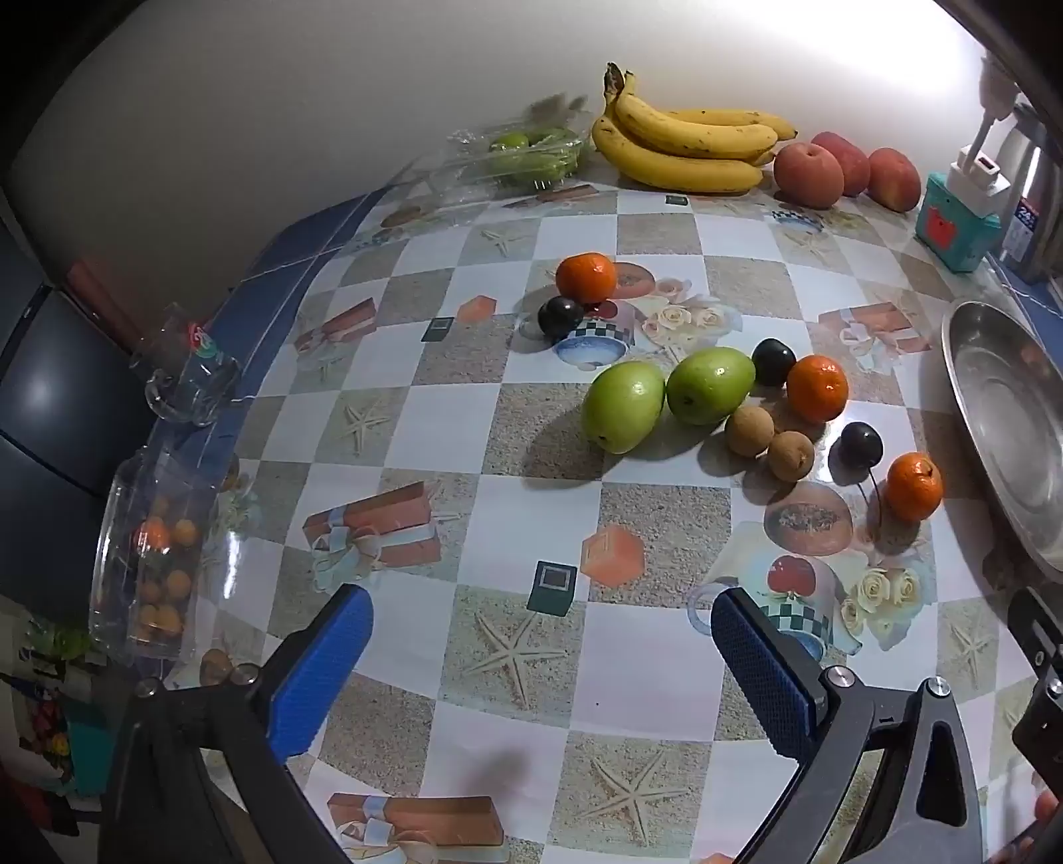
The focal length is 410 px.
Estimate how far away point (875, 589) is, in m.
0.15
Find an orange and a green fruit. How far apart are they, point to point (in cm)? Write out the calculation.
Orange: pixel (817, 388), depth ≈ 17.1 cm
Green fruit: pixel (625, 397), depth ≈ 18.6 cm
Difference across the image ≈ 10.3 cm
Depth difference = 18.6 - 17.1 = 1.5 cm
Total distance = √(difference across the image² + depth difference²) = √(10.3² + 1.5²) = 10.4 cm
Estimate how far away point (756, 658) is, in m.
0.08
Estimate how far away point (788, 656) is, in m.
0.07
